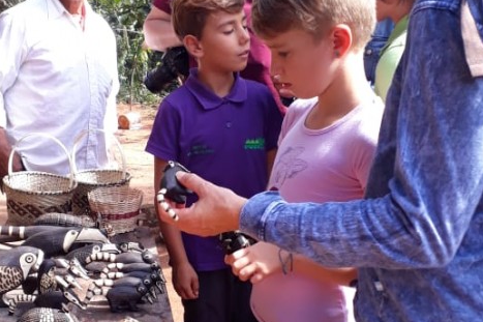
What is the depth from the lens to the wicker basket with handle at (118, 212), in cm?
329.7
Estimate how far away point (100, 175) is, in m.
3.55
